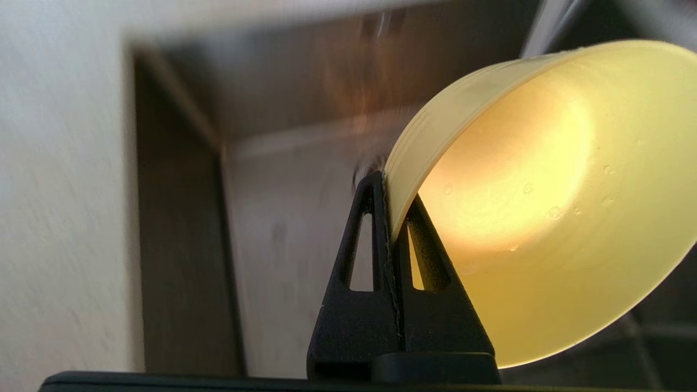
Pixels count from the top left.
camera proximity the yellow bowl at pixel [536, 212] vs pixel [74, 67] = yellow bowl at pixel [536, 212]
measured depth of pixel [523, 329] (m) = 0.165
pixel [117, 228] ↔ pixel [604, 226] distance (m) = 0.292
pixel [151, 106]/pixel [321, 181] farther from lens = pixel [321, 181]
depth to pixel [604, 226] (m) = 0.170
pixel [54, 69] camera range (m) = 0.283
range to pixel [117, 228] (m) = 0.242
